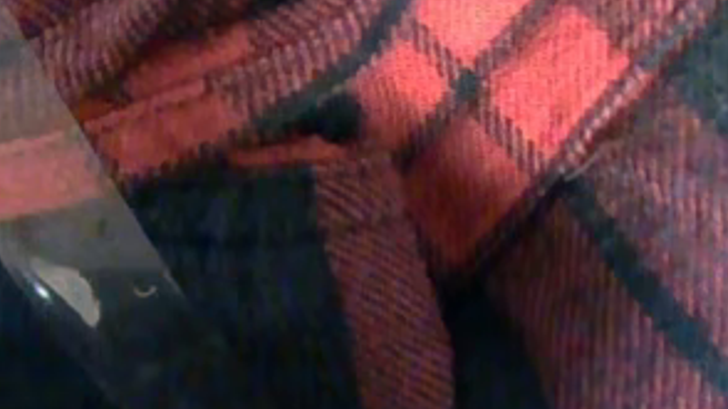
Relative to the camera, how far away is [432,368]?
0.292ft

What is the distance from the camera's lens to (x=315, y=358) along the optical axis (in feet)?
0.288

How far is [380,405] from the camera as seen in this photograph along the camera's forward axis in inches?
3.48

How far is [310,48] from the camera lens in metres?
0.097

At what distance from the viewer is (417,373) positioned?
8.9cm

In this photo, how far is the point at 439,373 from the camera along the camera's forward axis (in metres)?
0.089

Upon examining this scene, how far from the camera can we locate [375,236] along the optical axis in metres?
0.092
